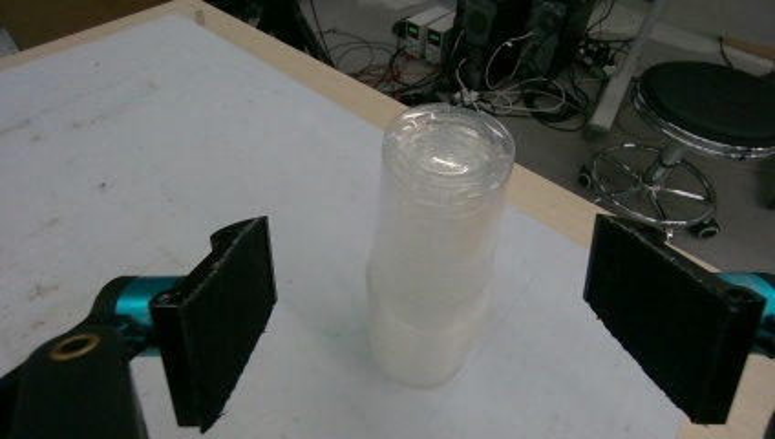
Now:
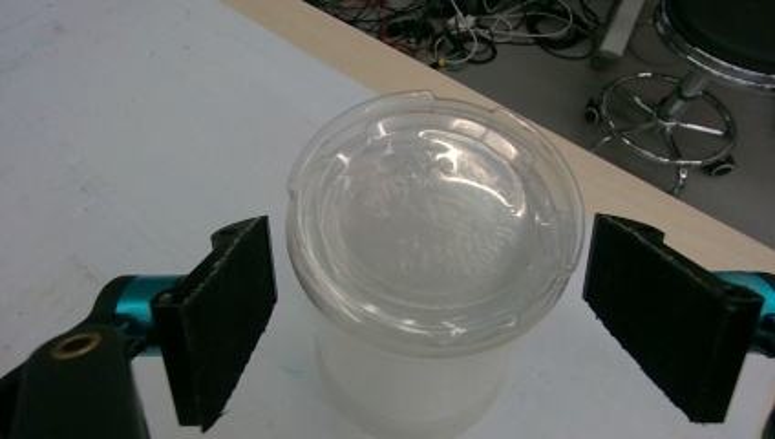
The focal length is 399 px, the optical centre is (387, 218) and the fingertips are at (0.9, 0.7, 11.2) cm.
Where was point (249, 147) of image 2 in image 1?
[300, 174]
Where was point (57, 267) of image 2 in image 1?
[149, 254]
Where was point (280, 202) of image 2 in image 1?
[325, 214]
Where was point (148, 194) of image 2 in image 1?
[221, 204]
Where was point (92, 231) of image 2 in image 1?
[176, 229]
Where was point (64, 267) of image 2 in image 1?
[154, 255]
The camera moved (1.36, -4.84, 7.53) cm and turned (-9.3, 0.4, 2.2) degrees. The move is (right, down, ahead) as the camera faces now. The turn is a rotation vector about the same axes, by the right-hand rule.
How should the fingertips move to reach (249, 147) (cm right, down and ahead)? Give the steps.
Match in image 1: (300, 174)
Lens distortion: small
Without the rotation = (300, 174) rotated by (9.3, -0.4, -2.2) degrees = (291, 110)
Shift in x = 291 - 249 = 42 px
Pixels from centre = 291 - 387 = -96 px
Depth = (focal length * move right - pixels from centre * move ahead) / shift = (399 * 1.36 - (-96) * 7.53) / 42 = (542.64 - (-722.88)) / 42 = 1265.52 / 42 = 30.1 cm
Right of the camera = (x - centre x) * depth / focal length = (249 - 387) * 30.1 / 399 = -10.4 cm
Down from the camera = (y - centre y) * depth / focal length = (147 - 218) * 30.1 / 399 = -5.4 cm
Offset = (right, down, depth) - fingertips = (-10.4, -5.4, 30.1) - (0.9, 0.7, 11.2) = (-11.3, -6.1, 18.9) cm
Between the fingers? no
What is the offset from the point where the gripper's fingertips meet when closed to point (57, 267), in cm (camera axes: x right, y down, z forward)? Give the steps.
Match in image 1: (149, 254)
Lens distortion: small
Without the rotation = (149, 254) rotated by (9.3, -0.4, -2.2) degrees = (146, 198)
Shift in x = 146 - 57 = 89 px
Pixels from centre = 146 - 387 = -241 px
Depth = (focal length * move right - pixels from centre * move ahead) / shift = (399 * 1.36 - (-241) * 7.53) / 89 = (542.64 - (-1814.73)) / 89 = 2357.37 / 89 = 26.5 cm
Right of the camera: about -22.2 cm
Down from the camera: about 3.3 cm
Offset = (right, down, depth) - fingertips = (-22.2, 3.3, 26.5) - (0.9, 0.7, 11.2) = (-23.1, 2.6, 15.3) cm
Between the fingers? no
